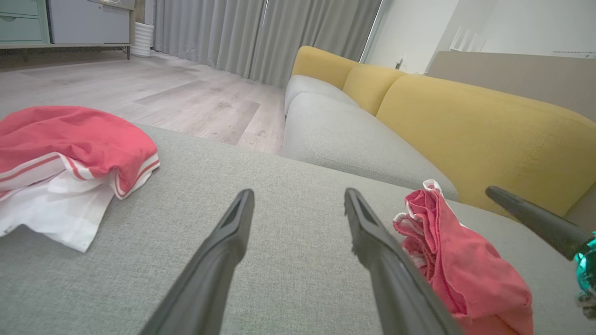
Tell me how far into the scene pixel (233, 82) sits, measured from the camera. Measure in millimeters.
about 2874 mm
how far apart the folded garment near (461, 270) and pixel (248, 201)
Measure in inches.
about 9.0 in
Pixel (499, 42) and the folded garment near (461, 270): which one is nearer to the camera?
the folded garment near (461, 270)
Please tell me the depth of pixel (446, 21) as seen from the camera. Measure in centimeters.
about 159.0 cm
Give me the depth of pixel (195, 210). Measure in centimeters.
about 25.5 cm
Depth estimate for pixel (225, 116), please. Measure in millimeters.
about 1708 mm
